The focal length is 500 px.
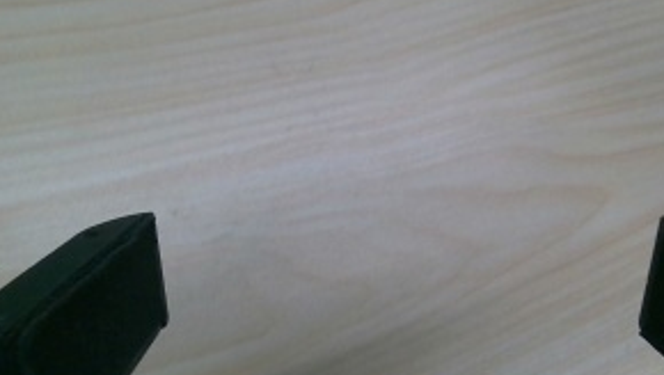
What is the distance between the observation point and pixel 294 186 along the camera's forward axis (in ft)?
0.55

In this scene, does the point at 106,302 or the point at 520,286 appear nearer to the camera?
the point at 106,302

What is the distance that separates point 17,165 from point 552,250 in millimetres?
177

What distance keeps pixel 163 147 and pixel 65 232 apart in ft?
0.13

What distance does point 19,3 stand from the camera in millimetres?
187

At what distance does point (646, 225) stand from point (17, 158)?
0.21 m

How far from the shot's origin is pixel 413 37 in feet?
0.65

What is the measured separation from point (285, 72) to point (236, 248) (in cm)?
6.9

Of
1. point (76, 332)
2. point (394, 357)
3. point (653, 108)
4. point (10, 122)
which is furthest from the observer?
point (653, 108)

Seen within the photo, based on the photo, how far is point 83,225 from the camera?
0.16 meters

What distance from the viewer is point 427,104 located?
0.18 meters

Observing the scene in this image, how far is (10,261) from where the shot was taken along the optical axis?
15.0cm

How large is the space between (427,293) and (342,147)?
58mm

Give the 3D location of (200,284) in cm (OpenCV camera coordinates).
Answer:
(-4.0, 3.0, 15.2)

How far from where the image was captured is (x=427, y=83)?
189 millimetres

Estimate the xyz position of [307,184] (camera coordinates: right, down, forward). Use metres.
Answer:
(-0.008, -0.001, 0.168)

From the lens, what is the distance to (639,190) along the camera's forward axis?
0.18m

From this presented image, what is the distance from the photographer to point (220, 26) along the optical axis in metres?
0.19

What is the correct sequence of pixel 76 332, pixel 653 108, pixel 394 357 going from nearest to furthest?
pixel 76 332 → pixel 394 357 → pixel 653 108

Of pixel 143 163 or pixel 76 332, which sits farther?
pixel 143 163

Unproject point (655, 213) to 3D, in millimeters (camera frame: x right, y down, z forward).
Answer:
(119, 10, 175)

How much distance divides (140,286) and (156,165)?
0.09 metres

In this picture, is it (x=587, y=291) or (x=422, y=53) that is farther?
(x=422, y=53)
